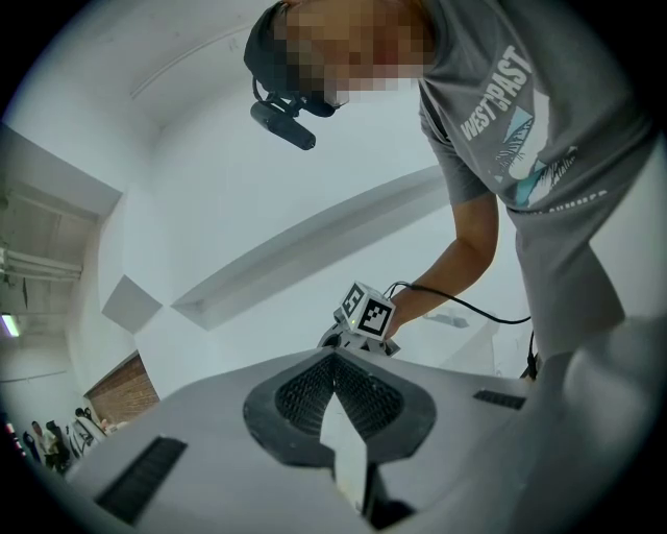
Q: Distance of the surface at 230,356 from the lens? No need to be exact.
A: 60 cm
Q: Estimate the camera's range to the surface at 240,174. No need to be exact.
A: 48 cm
Q: Is the surface at 338,332 or is the surface at 306,259 the farther one from the camera?
A: the surface at 306,259
Q: What is the distance between the camera and the surface at 388,155? No need to be exact.
A: 50 cm
Q: Give me the range from the camera to the surface at 217,294. No need to be exact.
A: 63 cm
